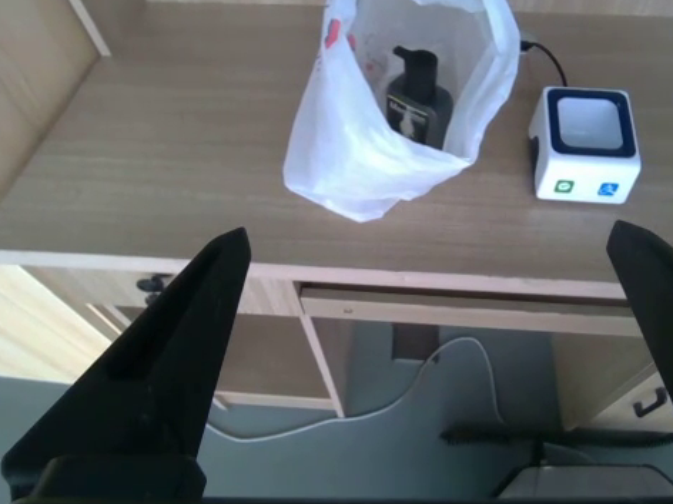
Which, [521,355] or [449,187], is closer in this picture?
[449,187]

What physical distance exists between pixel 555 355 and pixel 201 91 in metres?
0.930

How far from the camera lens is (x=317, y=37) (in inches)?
27.14

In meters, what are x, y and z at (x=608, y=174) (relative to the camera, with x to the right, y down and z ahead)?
(0.268, -0.077, 0.448)

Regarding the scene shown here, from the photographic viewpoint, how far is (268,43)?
689mm

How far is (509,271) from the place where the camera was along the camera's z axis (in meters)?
0.442

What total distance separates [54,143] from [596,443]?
1.113 metres

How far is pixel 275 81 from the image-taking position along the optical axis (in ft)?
2.082

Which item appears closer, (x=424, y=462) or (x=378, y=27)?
(x=378, y=27)

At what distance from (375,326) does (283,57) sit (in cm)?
70.8

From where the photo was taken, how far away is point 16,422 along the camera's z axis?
117.7 cm

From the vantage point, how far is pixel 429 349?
1126 millimetres

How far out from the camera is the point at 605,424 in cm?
86.1

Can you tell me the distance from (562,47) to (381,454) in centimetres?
84.1

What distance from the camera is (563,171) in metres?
0.454

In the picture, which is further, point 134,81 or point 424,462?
point 424,462

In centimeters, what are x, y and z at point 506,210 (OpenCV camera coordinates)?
(17.8, -4.3, 48.5)

